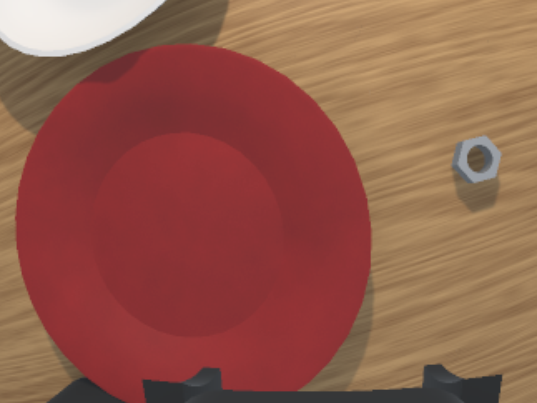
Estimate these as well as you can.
Compared with the fingertips, the spot at (115, 75) sits off to the side by 9.4 cm to the left.
The straight-line distance between the gripper tips and the nut is 12.4 cm.
Measured against the claw, the plate at (193, 225) lies left.
To grasp the spot at (110, 283), the jaws have to slide left.
Viewed through the wrist-mounted camera, the plate at (193, 225) is displaced vertically from the gripper's boresight by 5.4 cm up.
The depth at the plate at (193, 225) is 19.3 cm.
